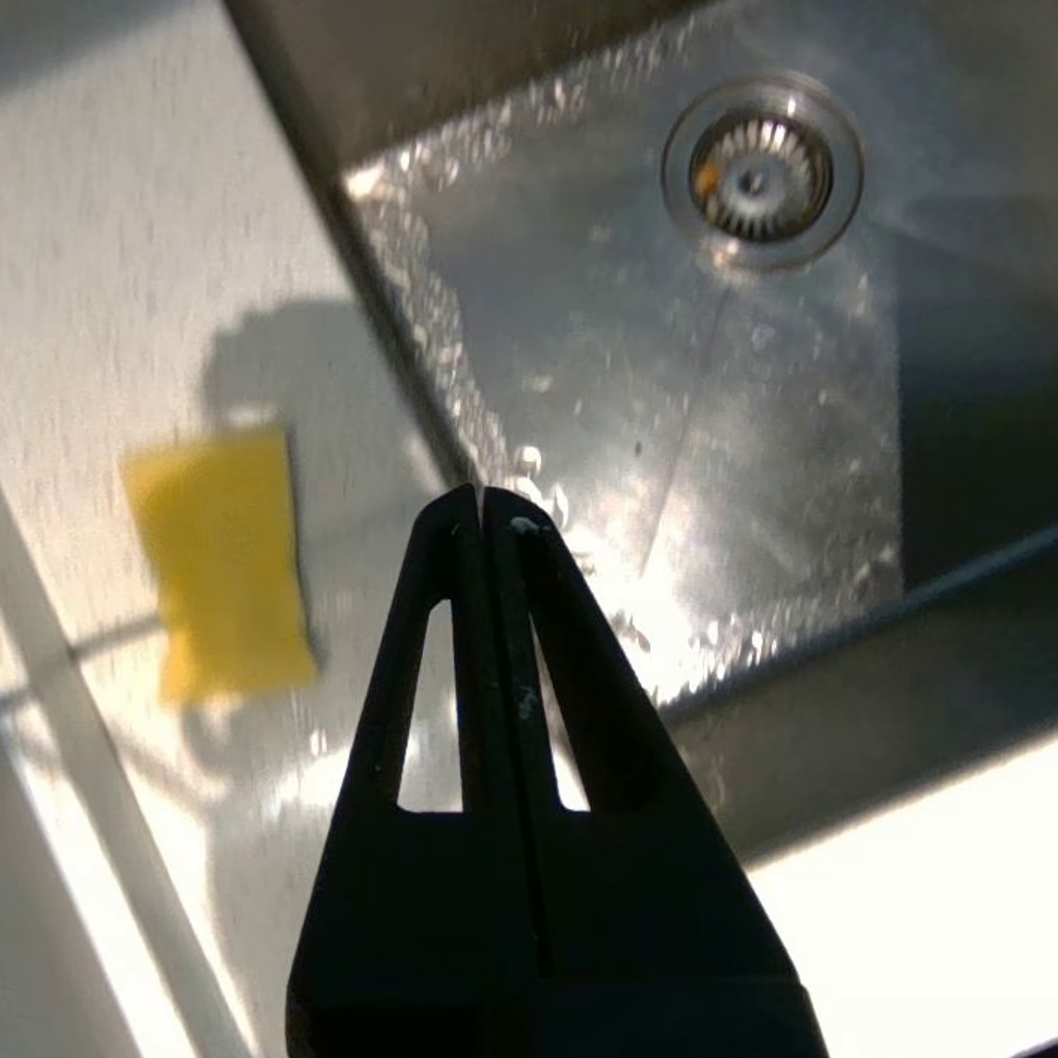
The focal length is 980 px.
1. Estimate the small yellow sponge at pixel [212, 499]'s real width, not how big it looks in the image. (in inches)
2.1 in
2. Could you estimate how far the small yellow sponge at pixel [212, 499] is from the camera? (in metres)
0.356 m
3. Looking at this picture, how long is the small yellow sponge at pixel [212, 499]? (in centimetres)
9.4 cm
